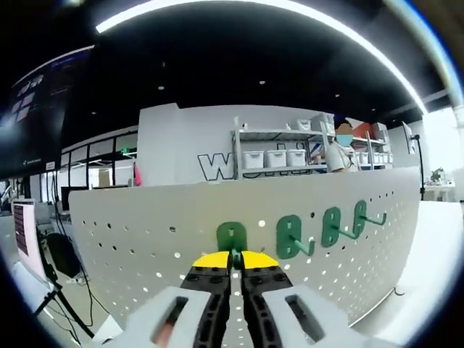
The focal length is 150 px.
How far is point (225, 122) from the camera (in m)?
2.679
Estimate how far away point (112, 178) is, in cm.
283.3
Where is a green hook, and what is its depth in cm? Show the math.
Position in the image: (232, 237)
Opposite edges: (216, 236), (246, 236)
Size in the image = 246 - 216 = 30 px
Physical size ~ 2.5 cm
Depth = focal length * physical size / size in the image = 150 * 2.5 / 30 = 12.5 cm
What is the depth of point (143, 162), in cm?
232.5
